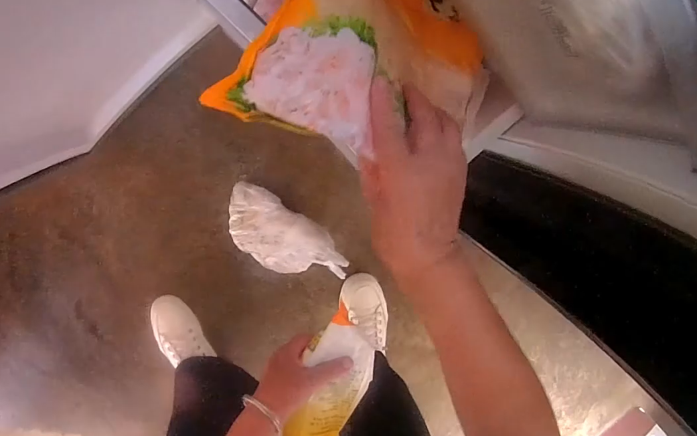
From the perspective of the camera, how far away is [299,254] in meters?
0.696

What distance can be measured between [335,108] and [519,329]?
34.30 inches

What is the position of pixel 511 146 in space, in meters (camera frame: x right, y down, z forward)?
(0.176, -0.079, 0.410)

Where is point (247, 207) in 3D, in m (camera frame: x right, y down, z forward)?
(-0.166, -0.019, 0.662)

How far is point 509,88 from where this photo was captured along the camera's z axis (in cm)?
40.6

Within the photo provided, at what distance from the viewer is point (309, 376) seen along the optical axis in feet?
1.489

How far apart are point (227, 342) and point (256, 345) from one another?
0.060 metres

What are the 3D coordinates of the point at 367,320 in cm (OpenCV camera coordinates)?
(3.8, 19.4, 76.2)

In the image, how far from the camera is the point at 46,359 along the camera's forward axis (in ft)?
2.333

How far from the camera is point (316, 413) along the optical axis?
454mm

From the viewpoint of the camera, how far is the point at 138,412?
794 millimetres

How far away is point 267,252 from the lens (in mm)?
688

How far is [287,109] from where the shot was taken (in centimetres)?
28.5

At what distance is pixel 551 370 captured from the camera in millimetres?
940
